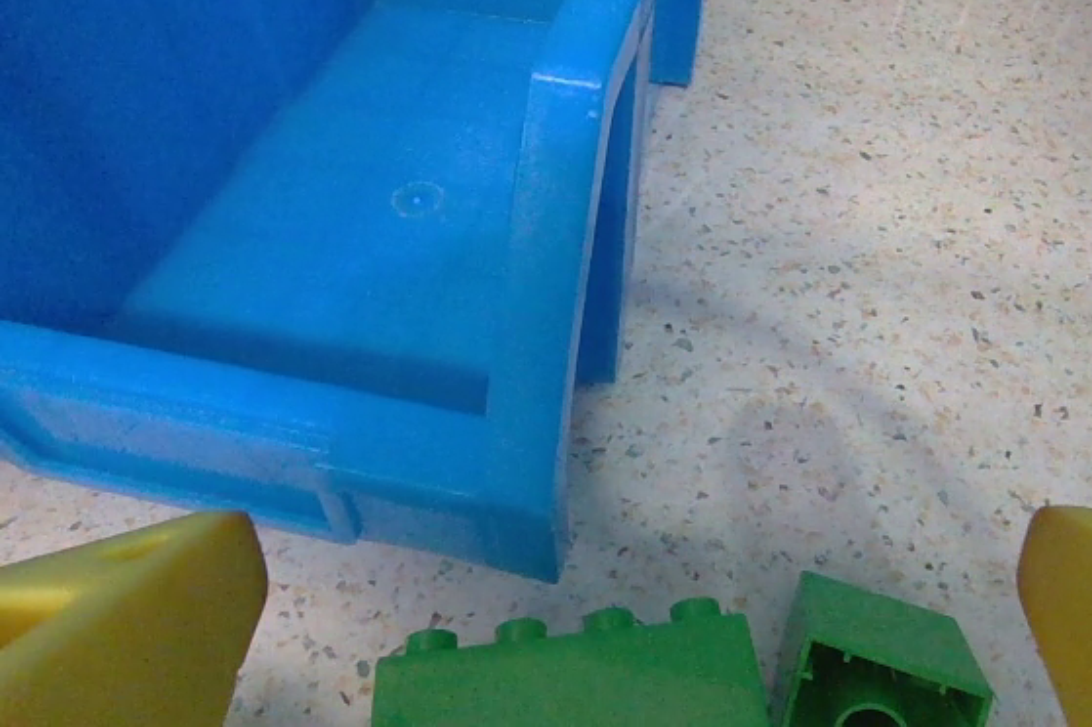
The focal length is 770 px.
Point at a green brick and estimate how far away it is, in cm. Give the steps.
Pixel: (622, 673)
Edge pixels: (379, 662), (756, 662)
Size in the image = 756 - 379 = 377 px
Real size ≈ 6.3 cm
Distance = focal length × real size / size in the image = 770 × 6.3 / 377 = 12.9 cm
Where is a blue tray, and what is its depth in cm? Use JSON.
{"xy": [336, 42], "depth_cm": 29.4}
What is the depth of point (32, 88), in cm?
16.7
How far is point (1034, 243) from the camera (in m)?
0.242
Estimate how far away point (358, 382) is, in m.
0.196
